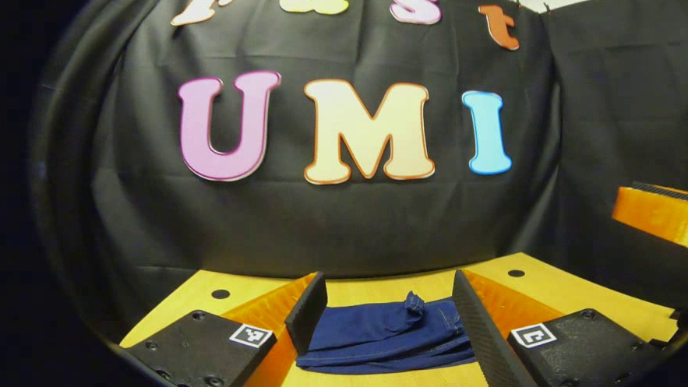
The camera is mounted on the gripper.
lens-to-black cloth wall located at (361,227) distance: 64 centimetres
the spot at pixel (209,301) observed depth: 55 centimetres
depth reading for the spot at pixel (319,139): 59 centimetres
depth at the spot at pixel (287,47): 56 centimetres
depth to the spot at pixel (241,211): 60 centimetres
the spot at pixel (296,41) depth from viewpoint: 56 centimetres
depth to the spot at pixel (208,114): 55 centimetres
